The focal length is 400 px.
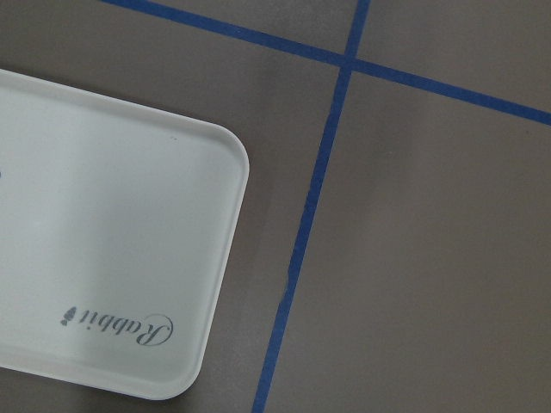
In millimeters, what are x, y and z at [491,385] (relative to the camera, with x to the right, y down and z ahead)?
(187, 158, 344)

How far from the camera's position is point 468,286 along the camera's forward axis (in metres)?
0.341

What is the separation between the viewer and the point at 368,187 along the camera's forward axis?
0.333m

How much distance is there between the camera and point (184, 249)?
0.325 m

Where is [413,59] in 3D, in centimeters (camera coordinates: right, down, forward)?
(11.5, -12.2, 33.2)

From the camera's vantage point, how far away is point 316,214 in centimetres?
33.2

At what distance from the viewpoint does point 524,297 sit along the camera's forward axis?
34.4cm

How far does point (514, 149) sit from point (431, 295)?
144mm

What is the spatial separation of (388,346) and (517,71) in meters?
0.259

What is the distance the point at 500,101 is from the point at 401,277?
171mm

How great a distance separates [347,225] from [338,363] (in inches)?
4.61

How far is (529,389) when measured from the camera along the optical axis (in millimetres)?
346

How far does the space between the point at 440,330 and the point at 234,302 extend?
0.178 metres

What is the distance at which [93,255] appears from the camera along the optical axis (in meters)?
0.321

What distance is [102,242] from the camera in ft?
1.055

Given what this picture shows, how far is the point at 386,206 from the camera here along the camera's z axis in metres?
0.335

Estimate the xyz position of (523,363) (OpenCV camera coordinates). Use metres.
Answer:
(0.216, 0.139, 0.345)

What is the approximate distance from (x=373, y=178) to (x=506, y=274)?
14.3 centimetres
